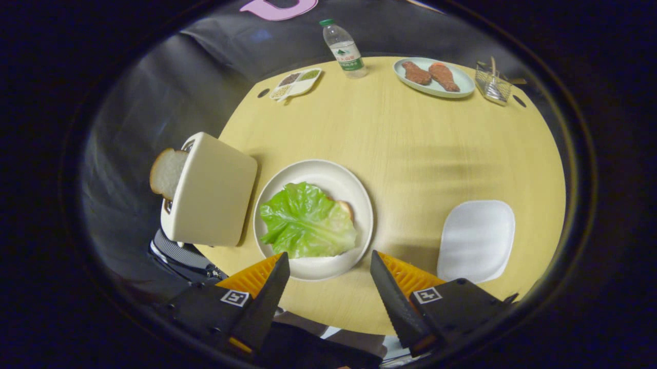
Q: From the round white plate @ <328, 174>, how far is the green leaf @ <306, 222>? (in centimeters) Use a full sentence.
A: Going straight from the round white plate @ <328, 174> to the green leaf @ <306, 222> covers 9.4 centimeters.
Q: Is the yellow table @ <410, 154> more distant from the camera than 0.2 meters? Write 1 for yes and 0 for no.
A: 1
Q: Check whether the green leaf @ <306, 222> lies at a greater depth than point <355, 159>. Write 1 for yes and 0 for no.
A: 0
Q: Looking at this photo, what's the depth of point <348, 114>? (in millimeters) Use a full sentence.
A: Point <348, 114> sits 315 millimeters from the camera.
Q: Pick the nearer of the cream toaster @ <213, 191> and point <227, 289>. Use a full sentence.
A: In this photo, of the cream toaster @ <213, 191> and point <227, 289>, the one closer to the camera is point <227, 289>.
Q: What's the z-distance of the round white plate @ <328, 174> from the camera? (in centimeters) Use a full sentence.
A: Looking through the camera, the round white plate @ <328, 174> is about 27.0 centimeters away.
